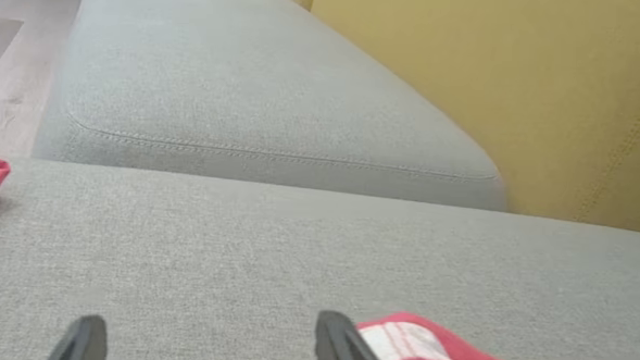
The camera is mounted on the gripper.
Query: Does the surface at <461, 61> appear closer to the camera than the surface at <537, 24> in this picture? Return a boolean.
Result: False
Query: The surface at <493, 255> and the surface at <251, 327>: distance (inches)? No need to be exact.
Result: About 8in
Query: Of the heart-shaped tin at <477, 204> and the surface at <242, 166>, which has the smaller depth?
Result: No heart-shaped tin in view, so I can't say.
